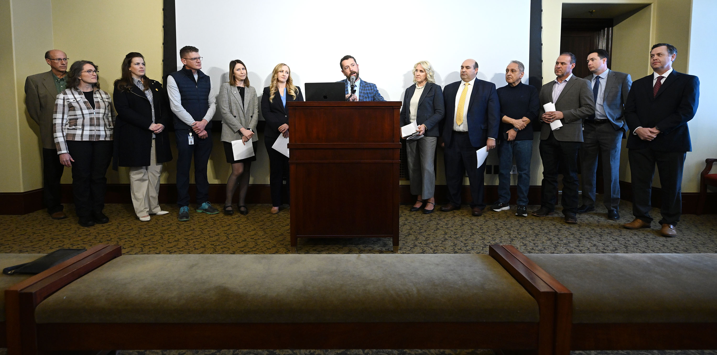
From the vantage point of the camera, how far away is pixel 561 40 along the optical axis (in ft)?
18.6

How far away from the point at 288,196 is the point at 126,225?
1690 millimetres

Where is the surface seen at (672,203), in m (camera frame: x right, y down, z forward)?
(2.71, 0.22, 3.47)

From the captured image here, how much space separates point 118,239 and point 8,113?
7.34 ft

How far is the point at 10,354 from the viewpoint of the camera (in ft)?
3.41

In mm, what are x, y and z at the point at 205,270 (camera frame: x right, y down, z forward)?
(-489, 296, 1287)

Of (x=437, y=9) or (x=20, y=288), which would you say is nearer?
(x=20, y=288)

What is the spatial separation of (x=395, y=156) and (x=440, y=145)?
6.93 feet

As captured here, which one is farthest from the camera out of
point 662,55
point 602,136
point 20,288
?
point 602,136

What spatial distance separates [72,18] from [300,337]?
527 cm

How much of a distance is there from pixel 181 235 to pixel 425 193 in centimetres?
245

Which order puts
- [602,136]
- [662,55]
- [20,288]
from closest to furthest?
[20,288] < [662,55] < [602,136]

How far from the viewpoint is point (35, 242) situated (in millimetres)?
3229

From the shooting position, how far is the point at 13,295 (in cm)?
103

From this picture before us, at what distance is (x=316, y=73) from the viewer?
4660 mm

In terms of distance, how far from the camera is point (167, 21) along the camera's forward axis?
459cm

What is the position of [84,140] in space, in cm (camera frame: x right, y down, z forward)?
(-255, -34, 375)

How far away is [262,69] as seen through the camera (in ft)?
15.3

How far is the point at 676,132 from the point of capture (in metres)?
3.37

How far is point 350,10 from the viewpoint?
15.1 ft

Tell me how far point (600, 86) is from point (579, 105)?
14.4 inches

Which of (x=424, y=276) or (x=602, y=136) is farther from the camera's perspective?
(x=602, y=136)

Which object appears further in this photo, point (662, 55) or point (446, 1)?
point (446, 1)
